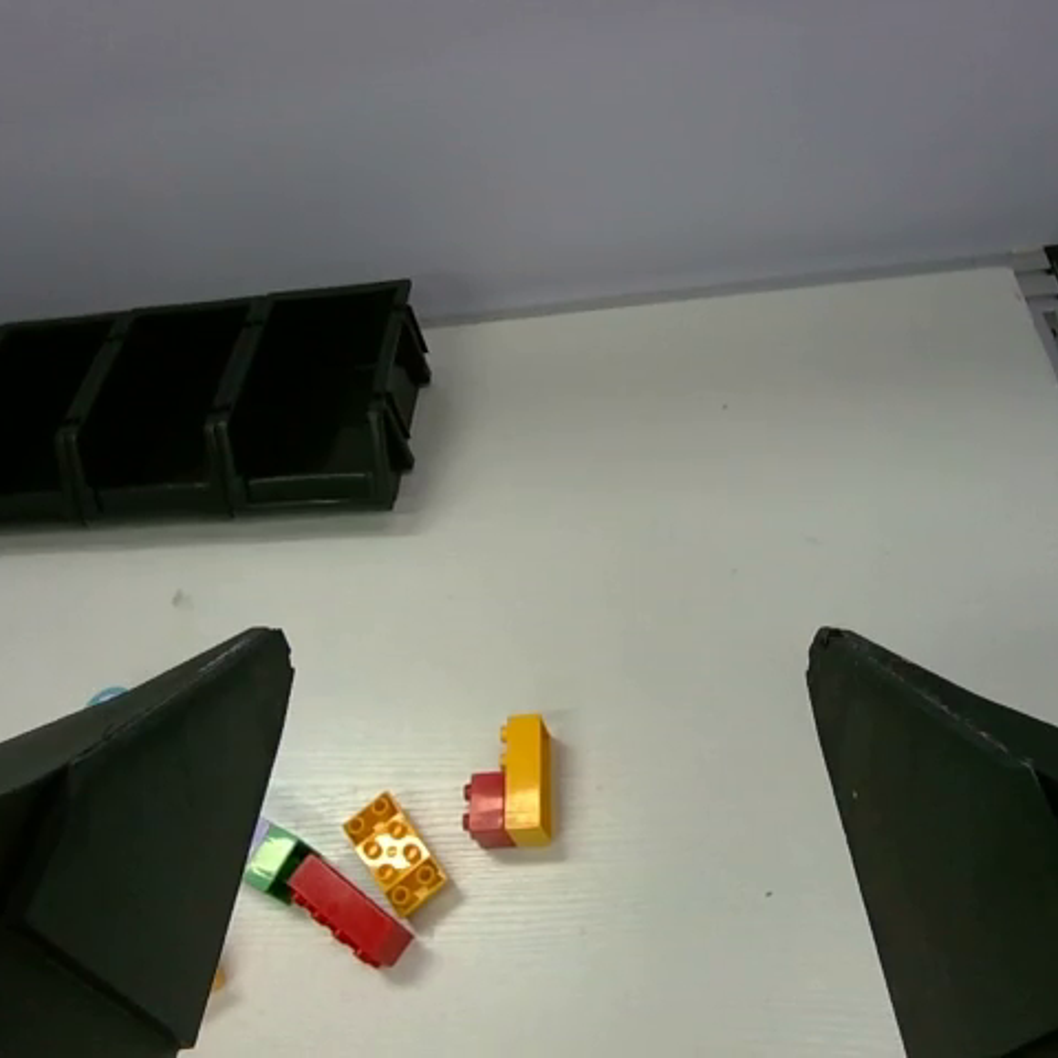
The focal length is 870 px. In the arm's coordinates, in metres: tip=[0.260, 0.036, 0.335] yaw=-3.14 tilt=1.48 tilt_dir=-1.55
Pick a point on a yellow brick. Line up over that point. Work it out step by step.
Yellow brick: at (530, 814)
Spot straight below the gripper: (676, 970)
Gap right in the image ≈ -0.067 m
Gap up in the image ≈ 0.070 m
Image right, in the arm's axes = (cos(yaw), sin(yaw)) = (cos(-3.14), sin(-3.14)) = (-1.000, -0.002)
Image up, in the arm's axes = (-sin(yaw), cos(yaw)) = (0.002, -1.000)
Move = gap right × image right + gap up × image up = -0.067 × (-1.000, -0.002) + 0.070 × (0.002, -1.000) = (0.067, -0.070) m
New position = tip + move = (0.260, 0.036) + (0.067, -0.070) = (0.327, -0.034) m
Length of the move = √(0.067² + (-0.070)²) = 0.097 m
Lined up already (within 0.02 m)? 0.097 ≥ 0.02, so no
